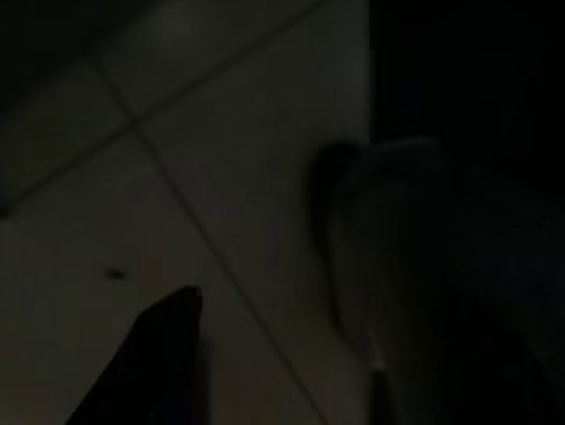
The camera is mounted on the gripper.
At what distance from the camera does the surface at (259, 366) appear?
Approximately 24.7 in.
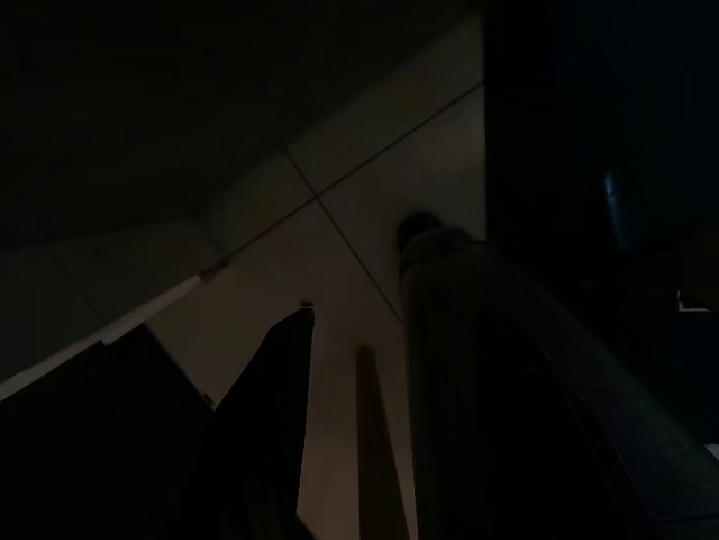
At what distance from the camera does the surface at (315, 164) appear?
Approximately 22.1 in.
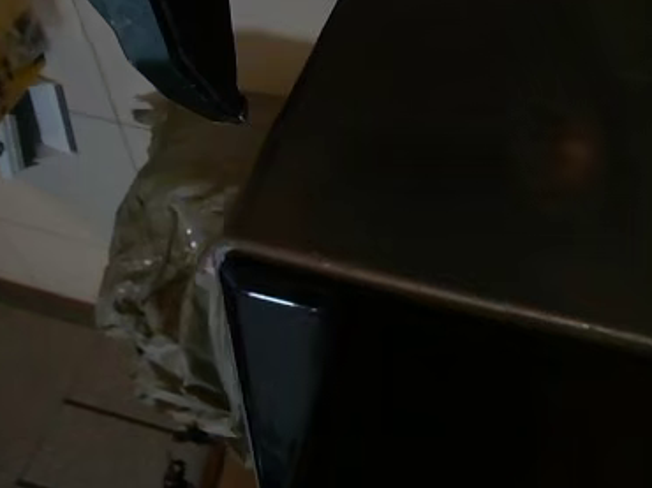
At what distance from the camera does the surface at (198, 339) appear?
Approximately 37.9 in.
